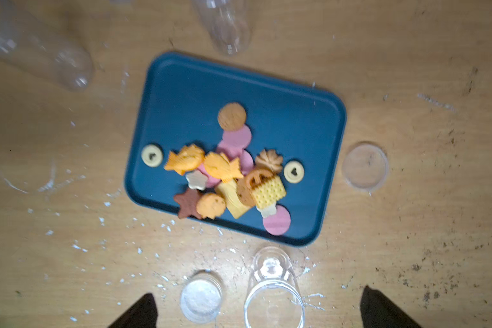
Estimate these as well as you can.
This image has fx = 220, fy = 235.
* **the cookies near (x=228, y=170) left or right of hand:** left
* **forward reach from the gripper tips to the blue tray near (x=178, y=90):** 29.5 cm
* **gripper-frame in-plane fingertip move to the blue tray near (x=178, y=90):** left: 12.6 cm / up: 5.6 cm
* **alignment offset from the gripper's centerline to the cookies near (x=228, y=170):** left: 4.4 cm / down: 3.9 cm
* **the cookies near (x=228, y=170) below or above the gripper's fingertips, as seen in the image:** above
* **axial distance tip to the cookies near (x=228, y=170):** 22.3 cm
